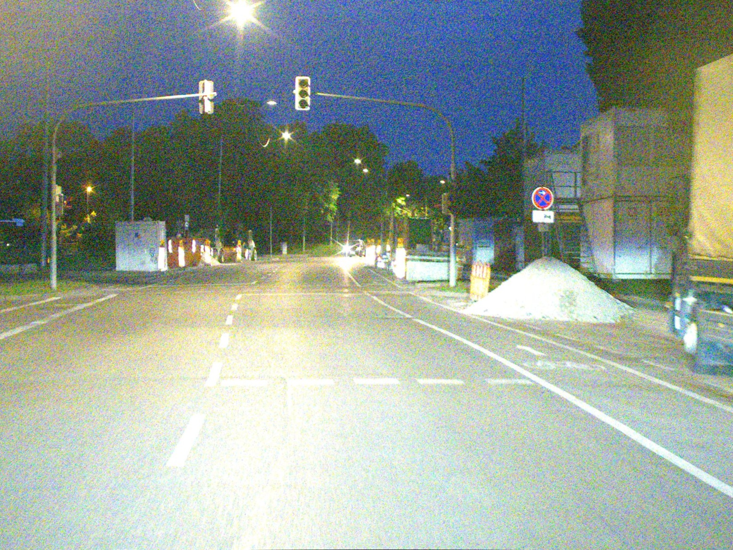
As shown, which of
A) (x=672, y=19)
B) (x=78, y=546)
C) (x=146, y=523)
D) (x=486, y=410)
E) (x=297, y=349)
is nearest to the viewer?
(x=78, y=546)

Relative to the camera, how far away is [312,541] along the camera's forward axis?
8110 mm

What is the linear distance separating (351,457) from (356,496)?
1.75 meters

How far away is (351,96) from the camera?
49326mm

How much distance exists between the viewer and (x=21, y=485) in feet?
32.6

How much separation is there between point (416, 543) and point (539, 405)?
22.1 feet

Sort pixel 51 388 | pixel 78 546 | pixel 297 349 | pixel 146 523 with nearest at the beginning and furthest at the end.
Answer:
pixel 78 546, pixel 146 523, pixel 51 388, pixel 297 349

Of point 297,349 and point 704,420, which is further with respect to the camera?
point 297,349

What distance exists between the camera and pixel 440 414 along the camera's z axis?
1391 centimetres

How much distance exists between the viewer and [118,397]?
1545 centimetres

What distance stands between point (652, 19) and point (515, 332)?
113 feet

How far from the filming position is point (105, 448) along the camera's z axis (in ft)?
38.4

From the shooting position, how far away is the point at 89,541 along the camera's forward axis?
807cm

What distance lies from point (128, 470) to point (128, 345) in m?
12.4

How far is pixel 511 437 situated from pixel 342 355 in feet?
27.6

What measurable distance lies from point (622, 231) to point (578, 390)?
34433 millimetres

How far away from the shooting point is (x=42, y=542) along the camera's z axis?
8.07m

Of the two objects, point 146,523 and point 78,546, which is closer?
point 78,546

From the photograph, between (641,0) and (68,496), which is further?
(641,0)

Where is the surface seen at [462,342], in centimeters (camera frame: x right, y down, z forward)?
(143, 100, 2350)

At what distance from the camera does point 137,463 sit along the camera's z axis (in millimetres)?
10988

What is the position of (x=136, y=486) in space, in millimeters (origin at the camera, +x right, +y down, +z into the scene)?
(-1432, 1308, 9789)

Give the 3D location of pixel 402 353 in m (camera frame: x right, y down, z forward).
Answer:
(0.49, 1.05, 21.03)
